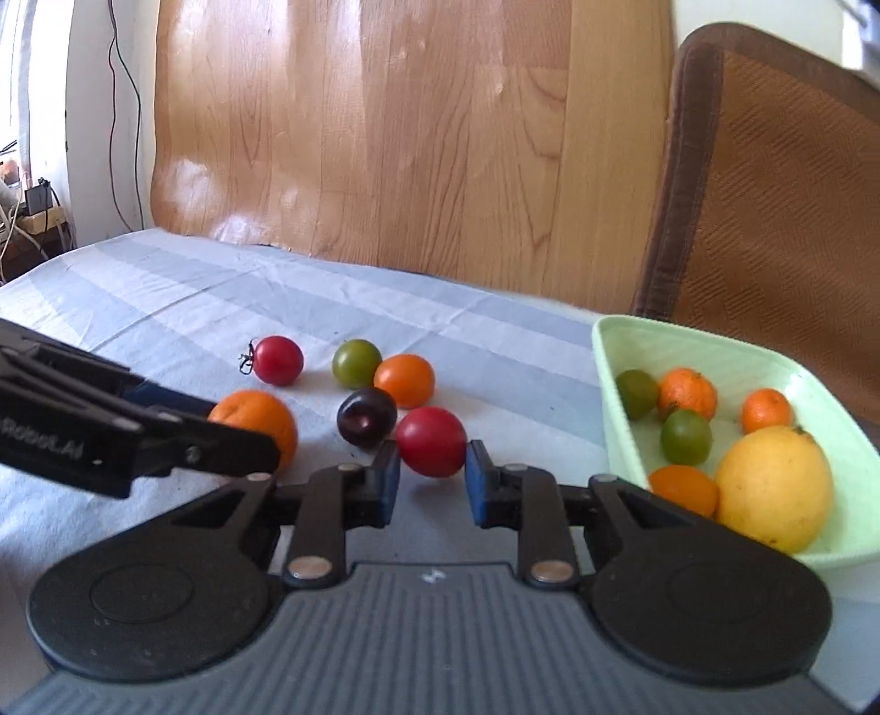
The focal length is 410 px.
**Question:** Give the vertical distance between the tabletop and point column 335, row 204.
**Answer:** It's 6.0 centimetres up.

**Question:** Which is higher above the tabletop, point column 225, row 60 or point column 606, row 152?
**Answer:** Point column 225, row 60 is higher.

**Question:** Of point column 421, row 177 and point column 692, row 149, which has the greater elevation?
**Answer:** Point column 692, row 149 is higher.

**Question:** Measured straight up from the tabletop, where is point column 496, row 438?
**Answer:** It's 0.0 centimetres up.

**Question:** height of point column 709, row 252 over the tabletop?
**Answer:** Its height is 9.5 centimetres.

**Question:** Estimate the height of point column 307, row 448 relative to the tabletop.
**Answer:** Its height is 0.0 centimetres.

